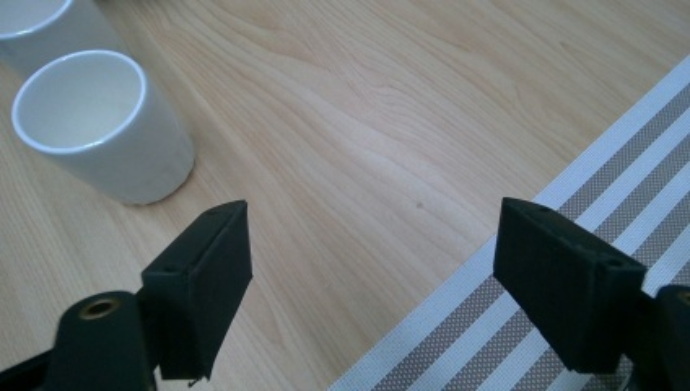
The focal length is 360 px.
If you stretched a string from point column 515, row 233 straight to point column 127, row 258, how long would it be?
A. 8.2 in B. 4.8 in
A. 8.2 in
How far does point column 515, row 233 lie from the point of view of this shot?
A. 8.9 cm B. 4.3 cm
A. 8.9 cm
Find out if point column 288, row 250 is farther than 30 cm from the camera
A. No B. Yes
A. No
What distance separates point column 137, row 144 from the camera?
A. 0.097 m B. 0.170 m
B. 0.170 m
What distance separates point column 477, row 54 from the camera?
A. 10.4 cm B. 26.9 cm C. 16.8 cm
B. 26.9 cm
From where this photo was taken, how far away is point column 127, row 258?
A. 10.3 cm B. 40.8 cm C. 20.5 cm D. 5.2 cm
C. 20.5 cm
